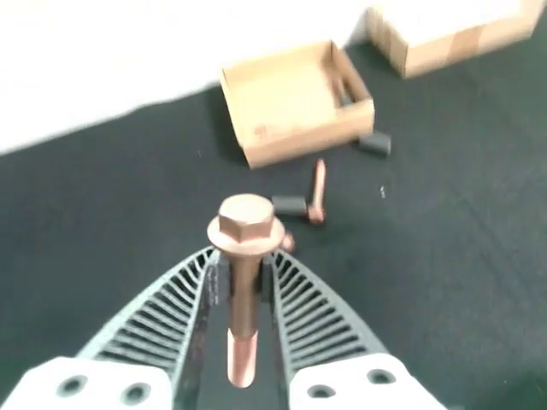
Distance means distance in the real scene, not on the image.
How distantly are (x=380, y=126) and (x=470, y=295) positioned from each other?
22.9 centimetres

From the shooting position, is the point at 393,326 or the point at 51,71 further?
the point at 51,71

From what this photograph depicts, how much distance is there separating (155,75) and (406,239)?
416mm

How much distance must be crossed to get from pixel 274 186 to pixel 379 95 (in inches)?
7.56

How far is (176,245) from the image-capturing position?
439 millimetres

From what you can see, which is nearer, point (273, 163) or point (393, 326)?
point (393, 326)

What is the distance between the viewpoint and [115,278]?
432mm

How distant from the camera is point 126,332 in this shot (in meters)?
0.091

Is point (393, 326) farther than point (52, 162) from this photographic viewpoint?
No

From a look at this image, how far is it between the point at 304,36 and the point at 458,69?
221 millimetres

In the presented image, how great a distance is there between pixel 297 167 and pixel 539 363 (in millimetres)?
298

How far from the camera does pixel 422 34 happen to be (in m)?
0.502

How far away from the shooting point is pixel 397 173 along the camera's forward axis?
16.97 inches

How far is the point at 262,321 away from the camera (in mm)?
370

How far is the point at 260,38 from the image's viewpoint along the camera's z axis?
562 millimetres

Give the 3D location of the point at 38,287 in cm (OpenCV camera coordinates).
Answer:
(-27.3, 9.2, 45.1)

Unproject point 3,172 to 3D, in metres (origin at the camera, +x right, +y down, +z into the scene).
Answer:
(-0.409, -0.055, 0.586)

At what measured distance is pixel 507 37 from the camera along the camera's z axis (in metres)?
0.521

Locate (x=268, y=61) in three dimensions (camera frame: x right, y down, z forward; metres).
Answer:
(-0.007, -0.216, 0.566)

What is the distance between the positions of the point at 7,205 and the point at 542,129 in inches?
26.83

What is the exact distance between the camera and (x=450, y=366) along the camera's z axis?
0.312m
